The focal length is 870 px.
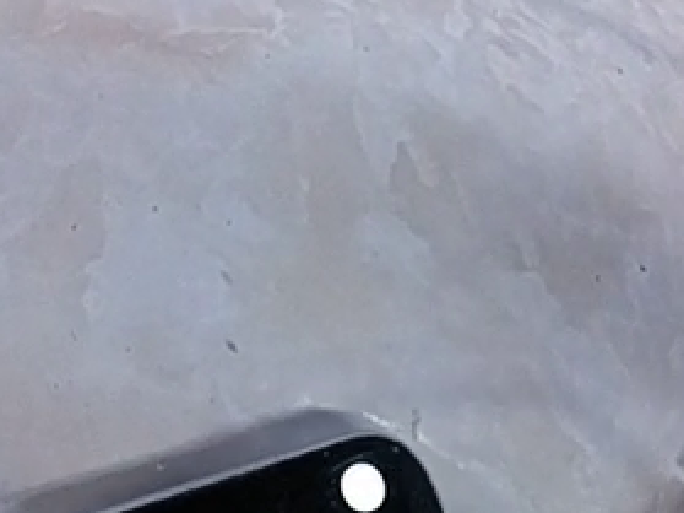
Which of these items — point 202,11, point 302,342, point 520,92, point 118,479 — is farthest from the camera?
point 520,92

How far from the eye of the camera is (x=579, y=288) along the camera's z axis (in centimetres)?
19.9

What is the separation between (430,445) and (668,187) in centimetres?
13.4

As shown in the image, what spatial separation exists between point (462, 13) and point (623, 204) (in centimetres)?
6.8

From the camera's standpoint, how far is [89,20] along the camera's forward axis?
15.8cm

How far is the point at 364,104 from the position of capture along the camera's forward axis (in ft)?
0.62

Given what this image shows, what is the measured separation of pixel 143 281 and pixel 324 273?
36 millimetres

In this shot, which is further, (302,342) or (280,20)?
(280,20)

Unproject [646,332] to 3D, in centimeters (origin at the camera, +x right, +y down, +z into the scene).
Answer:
(7.6, 1.8, 20.7)

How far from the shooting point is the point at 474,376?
0.551 feet

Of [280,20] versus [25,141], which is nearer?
[25,141]

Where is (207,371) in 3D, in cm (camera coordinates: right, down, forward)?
(-2.2, 1.8, 13.8)

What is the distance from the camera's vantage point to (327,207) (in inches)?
6.63

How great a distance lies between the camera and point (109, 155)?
147 millimetres

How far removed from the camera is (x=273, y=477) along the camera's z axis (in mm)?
127

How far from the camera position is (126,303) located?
0.14 m

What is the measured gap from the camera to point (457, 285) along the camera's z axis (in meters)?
0.18

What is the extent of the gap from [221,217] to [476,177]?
0.07 m

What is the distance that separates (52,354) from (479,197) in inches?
4.15

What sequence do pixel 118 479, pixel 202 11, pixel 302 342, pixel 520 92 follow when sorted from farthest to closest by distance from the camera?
pixel 520 92, pixel 202 11, pixel 302 342, pixel 118 479

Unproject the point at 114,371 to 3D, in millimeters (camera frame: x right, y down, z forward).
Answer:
(-35, 17, 129)

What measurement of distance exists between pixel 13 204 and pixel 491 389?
0.318ft
